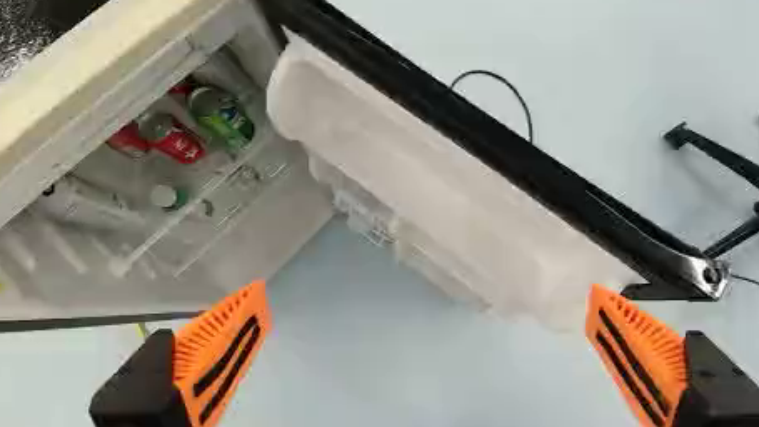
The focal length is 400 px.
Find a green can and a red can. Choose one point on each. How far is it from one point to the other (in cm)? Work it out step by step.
Green can: pixel (217, 110), depth ≈ 64.0 cm
Red can: pixel (157, 127), depth ≈ 61.9 cm
Offset in the image plane ≈ 8.9 cm
Depth offset = 64.0 − 61.9 = 2.1 cm
Distance = √(offset in the image plane² + depth offset²) = √(8.9² + 2.1²) = 9.1 cm
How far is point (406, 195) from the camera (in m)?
0.449
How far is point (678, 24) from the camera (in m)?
1.332
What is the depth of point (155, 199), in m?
0.713
